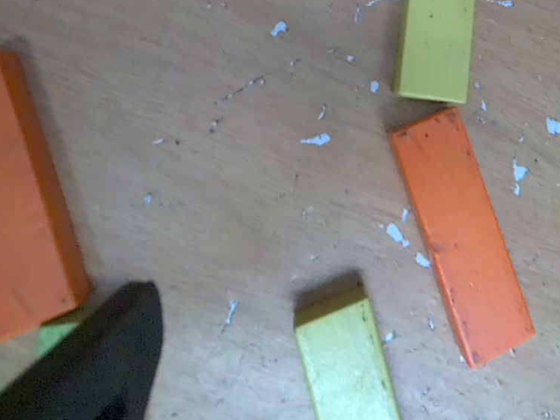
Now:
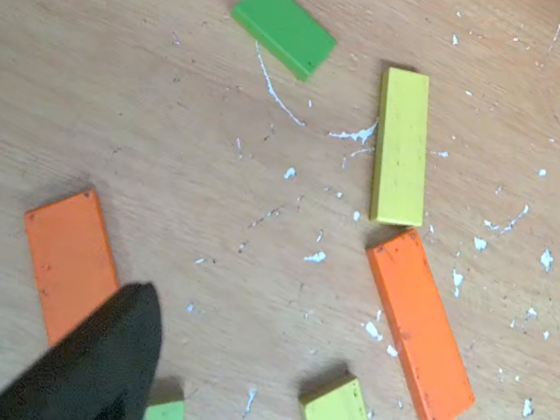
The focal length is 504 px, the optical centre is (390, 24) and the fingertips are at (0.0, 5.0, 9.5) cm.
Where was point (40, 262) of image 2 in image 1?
out of view
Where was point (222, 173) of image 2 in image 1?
[184, 28]
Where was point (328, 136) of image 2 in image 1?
out of view
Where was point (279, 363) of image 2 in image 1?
[267, 269]
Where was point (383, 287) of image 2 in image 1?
[409, 183]
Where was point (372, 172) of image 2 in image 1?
[396, 27]
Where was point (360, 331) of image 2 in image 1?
[379, 234]
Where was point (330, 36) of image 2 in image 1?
out of view
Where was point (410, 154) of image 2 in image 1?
[450, 3]
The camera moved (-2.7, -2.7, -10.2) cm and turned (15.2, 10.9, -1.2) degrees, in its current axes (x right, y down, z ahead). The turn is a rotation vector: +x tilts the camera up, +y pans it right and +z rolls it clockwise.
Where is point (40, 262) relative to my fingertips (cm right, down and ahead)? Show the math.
Same point in image 1: out of view, so can't triangulate
Depth by eye ≈ 22.4 cm
Right of the camera ≈ -15.6 cm
Down from the camera ≈ 10.0 cm
From the fingertips = (right, down, depth) − fingertips = (-15.6, 10.0, 22.4) − (0.0, 5.0, 9.5) = (-15.6, 5.0, 12.9) cm
If I closed now, would that point be between the fingertips? no
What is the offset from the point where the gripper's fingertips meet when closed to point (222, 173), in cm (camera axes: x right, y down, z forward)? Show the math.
Same point in image 1: (184, 28)
Lens distortion: small
Corrected for the turn = (184, 28) rotated by (-15.2, -10.9, 1.2) degrees = (48, 167)
Parallax in x = 48 − 222 = -174 px
Pixels from centre = 48 − 390 = -342 px
Depth = (focal length × move right − pixels from centre × move ahead) / parallax = (504 × (-2.7) − (-342) × (-10.2)) / (-174) = (-1360.8 − 3488.4) / (-174) = -4849.2 / (-174) = 27.9 cm
Right of the camera ≈ -9.3 cm
Down from the camera ≈ 7.8 cm
From the fingertips = (right, down, depth) − fingertips = (-9.3, 7.8, 27.9) − (0.0, 5.0, 9.5) = (-9.3, 2.8, 18.4) cm
If I closed now, would that point be between the fingertips? no
